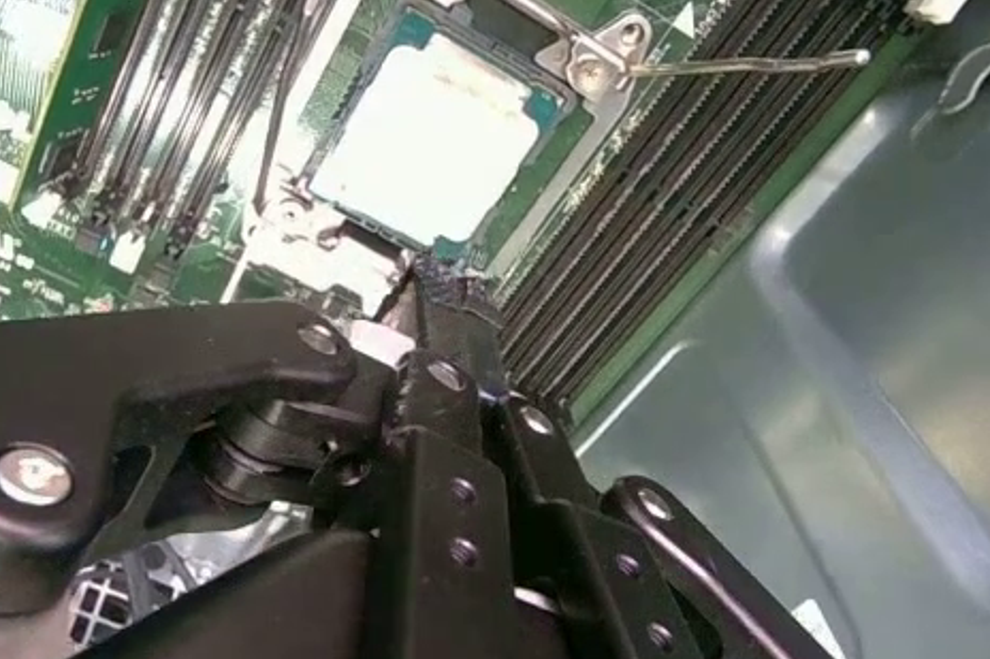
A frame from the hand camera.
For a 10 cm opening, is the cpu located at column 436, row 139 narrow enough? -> Yes
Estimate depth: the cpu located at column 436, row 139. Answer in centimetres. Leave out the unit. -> 21.2
